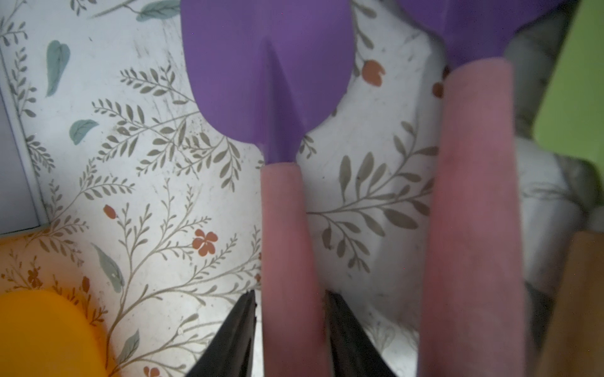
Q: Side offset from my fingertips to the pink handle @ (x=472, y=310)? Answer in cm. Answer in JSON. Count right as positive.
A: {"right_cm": 4.9}
